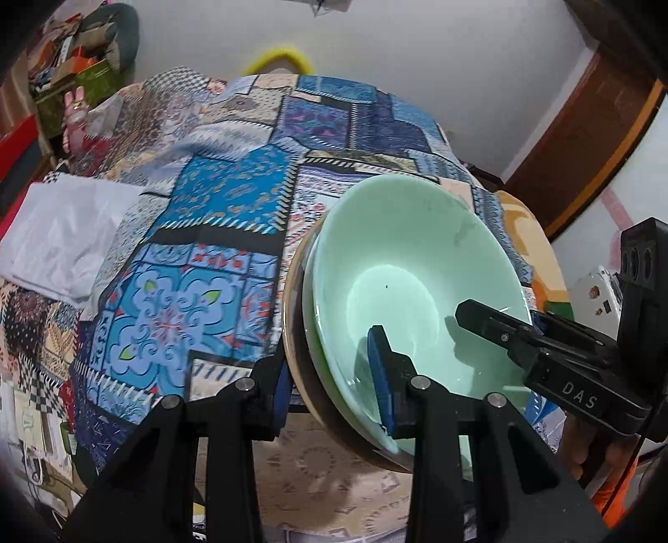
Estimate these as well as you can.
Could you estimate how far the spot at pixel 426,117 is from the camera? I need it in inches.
about 29.1in
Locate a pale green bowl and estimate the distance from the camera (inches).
413,267, 6.3in
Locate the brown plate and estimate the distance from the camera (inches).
294,334, 3.7in
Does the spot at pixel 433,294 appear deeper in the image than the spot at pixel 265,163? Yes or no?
no
